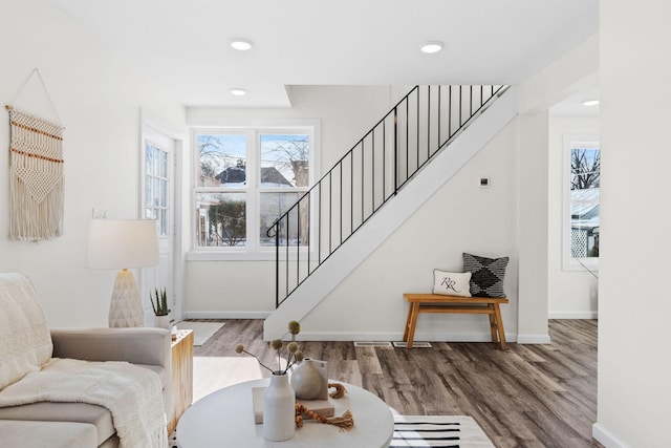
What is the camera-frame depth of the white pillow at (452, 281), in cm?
421.1
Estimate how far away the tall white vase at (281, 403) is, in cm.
147.2
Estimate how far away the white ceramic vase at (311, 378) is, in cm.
175.9
